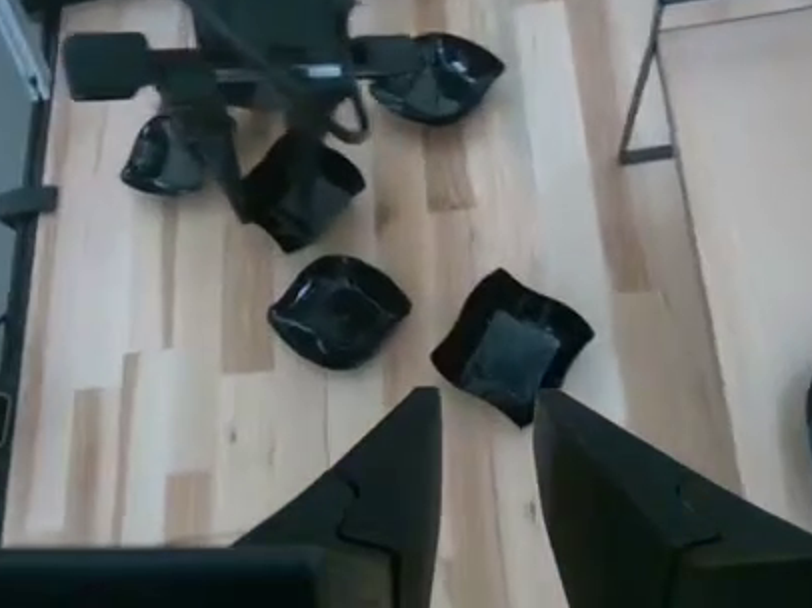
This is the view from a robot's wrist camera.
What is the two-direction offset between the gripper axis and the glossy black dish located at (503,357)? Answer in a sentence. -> The sideways and vertical offset from the gripper's axis to the glossy black dish located at (503,357) is 4.3 centimeters right and 13.8 centimeters down.
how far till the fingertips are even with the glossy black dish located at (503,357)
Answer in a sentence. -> The remaining forward travel before the fingers are even with the glossy black dish located at (503,357) is 31.5 centimeters.
